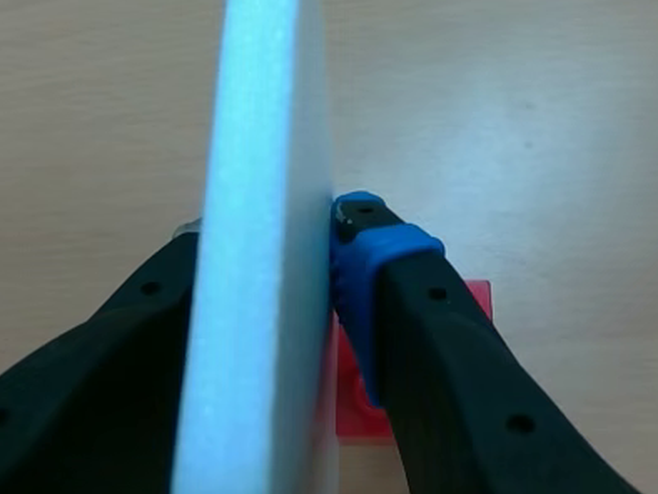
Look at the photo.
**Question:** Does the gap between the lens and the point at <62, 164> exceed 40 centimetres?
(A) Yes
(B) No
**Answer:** (B)

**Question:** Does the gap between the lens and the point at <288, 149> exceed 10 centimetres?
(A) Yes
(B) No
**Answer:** (B)

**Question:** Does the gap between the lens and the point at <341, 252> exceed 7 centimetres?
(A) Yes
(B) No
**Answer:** (A)

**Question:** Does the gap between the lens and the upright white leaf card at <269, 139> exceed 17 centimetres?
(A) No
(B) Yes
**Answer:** (A)

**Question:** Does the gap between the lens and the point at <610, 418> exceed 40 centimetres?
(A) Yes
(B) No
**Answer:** (B)

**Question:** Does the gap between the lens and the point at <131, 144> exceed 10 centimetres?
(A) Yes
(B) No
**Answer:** (A)

